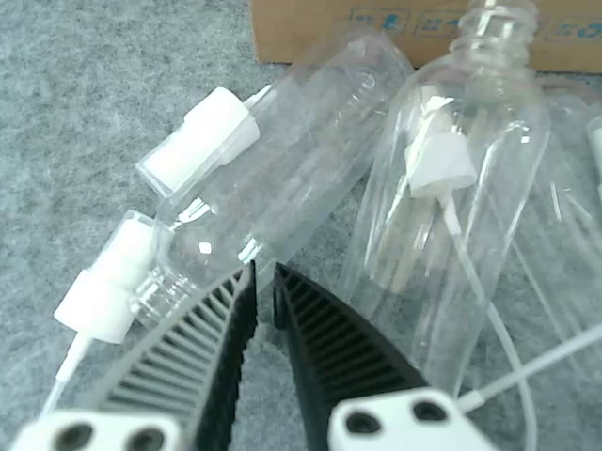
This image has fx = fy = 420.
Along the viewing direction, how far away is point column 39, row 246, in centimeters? 16.7
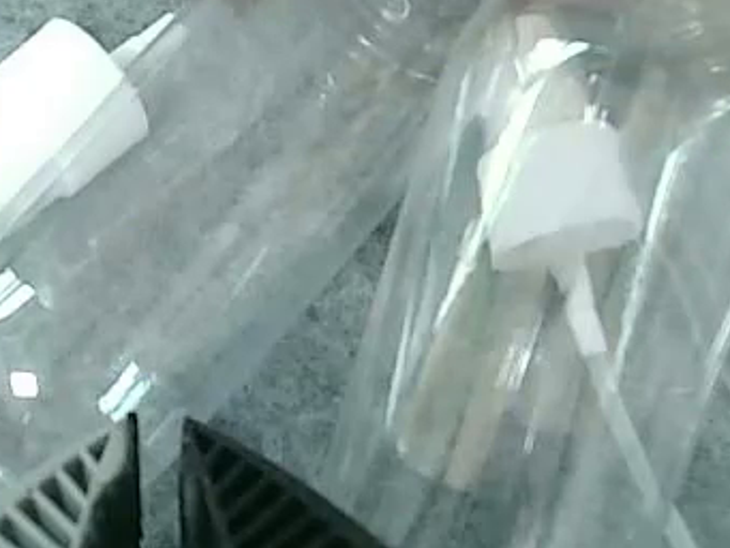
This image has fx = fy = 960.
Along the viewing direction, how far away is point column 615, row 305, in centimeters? 16.4
